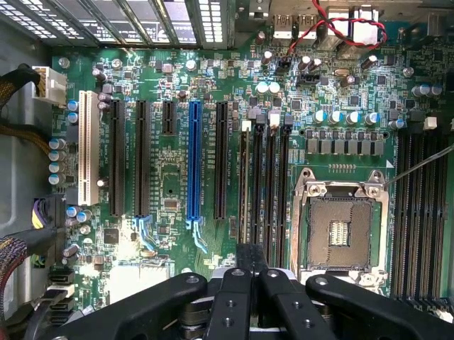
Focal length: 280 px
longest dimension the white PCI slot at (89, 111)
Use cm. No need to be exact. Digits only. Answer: 8
